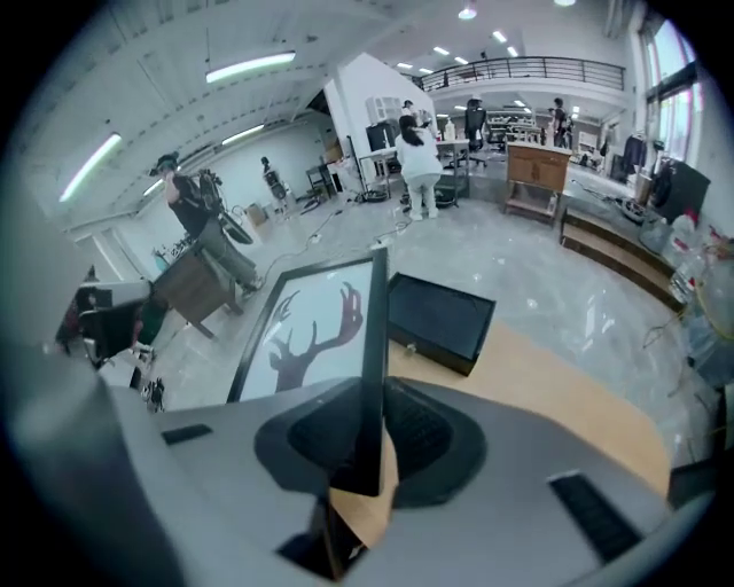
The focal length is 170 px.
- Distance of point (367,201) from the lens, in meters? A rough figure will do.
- 2.9 m
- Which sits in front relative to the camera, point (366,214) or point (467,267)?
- point (467,267)
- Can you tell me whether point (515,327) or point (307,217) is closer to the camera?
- point (515,327)
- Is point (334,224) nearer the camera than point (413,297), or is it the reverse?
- point (413,297)
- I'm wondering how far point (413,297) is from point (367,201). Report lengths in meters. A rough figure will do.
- 3.0 m
